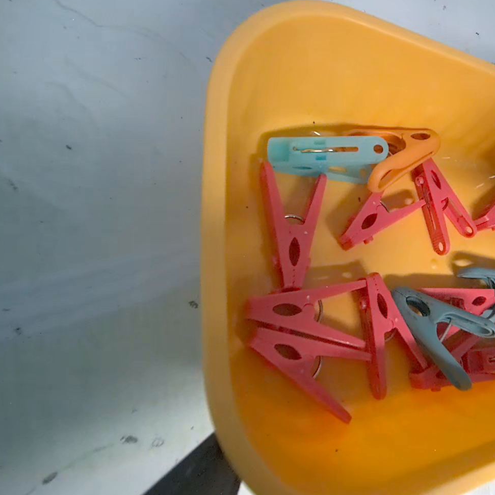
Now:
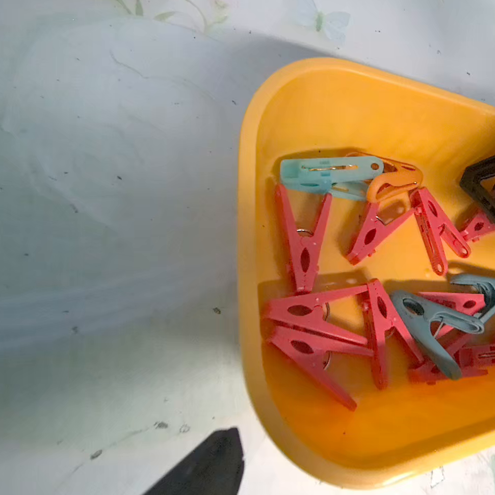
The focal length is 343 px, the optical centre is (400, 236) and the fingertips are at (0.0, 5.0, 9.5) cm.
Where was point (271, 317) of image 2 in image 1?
[253, 318]
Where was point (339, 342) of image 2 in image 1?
[332, 346]
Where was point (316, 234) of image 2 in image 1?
[308, 222]
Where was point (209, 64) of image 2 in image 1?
[178, 13]
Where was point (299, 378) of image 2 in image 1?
[285, 386]
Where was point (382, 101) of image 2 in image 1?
[384, 56]
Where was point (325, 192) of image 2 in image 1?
[319, 174]
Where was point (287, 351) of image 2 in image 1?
[270, 357]
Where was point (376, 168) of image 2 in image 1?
[380, 151]
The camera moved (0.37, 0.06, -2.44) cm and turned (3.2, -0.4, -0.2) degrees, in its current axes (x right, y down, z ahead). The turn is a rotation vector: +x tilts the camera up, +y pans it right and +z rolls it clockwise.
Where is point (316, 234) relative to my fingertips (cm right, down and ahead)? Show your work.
In image 1: (308, 222)
Lens distortion: small
Corrected for the turn = (308, 222) rotated by (-3.2, 0.4, 0.2) degrees = (311, 241)
Shift in y = 241 - 234 = 7 px, too small to triangulate
Estimated depth ≈ 19.0 cm
Right of the camera = (x - centre x) * depth / focal length = (316 - 400) * 19.0 / 343 = -4.7 cm
Down from the camera = (y - centre y) * depth / focal length = (234 - 236) * 19.0 / 343 = -0.1 cm
From the fingertips = (right, down, depth) - fingertips = (-4.7, -0.1, 19.0) - (0.0, 5.0, 9.5) = (-4.7, -5.1, 9.5) cm
Between the fingers? no
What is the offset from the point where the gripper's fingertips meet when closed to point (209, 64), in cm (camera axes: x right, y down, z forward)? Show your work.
In image 1: (178, 13)
Lens distortion: small
Corrected for the turn = (178, 13) rotated by (-3.2, 0.4, 0.2) degrees = (189, 39)
Shift in y = 39 - 64 = -25 px
Pixels from centre = 39 - 236 = -197 px
Depth = (focal length * move down - pixels from centre * move ahead) / shift = (343 * 0.06 - (-197) * (-2.44)) / (-25) = (20.58 - 480.68) / (-25) = -460.1 / (-25) = 18.4 cm
Right of the camera ≈ -10.2 cm
Down from the camera ≈ -8.7 cm
From the fingertips = (right, down, depth) - fingertips = (-10.2, -8.7, 18.4) - (0.0, 5.0, 9.5) = (-10.2, -13.7, 8.9) cm
Between the fingers? no
